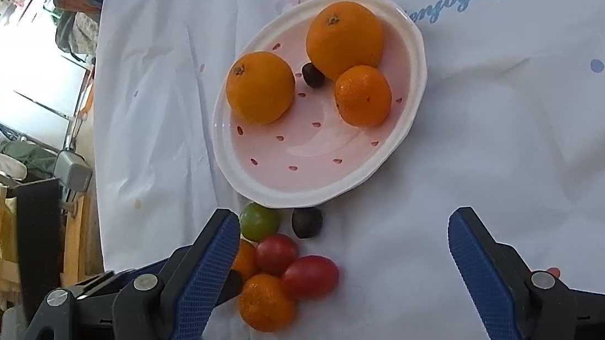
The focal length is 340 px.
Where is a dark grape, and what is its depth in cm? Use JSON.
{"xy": [312, 76], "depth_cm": 28.6}
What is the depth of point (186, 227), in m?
0.279
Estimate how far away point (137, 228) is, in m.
0.299
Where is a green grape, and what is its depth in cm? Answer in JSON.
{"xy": [258, 221], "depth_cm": 24.4}
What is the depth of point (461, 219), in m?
0.107
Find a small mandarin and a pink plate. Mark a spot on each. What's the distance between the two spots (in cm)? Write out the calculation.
Small mandarin: pixel (363, 95), depth ≈ 23.0 cm
Pink plate: pixel (319, 166), depth ≈ 26.2 cm
Difference in the image plane ≈ 6.1 cm
Depth difference = 26.2 - 23.0 = 3.2 cm
Total distance = sqrt(difference in the image plane^2 + depth difference^2) = sqrt(6.1^2 + 3.2^2) = 6.9 cm
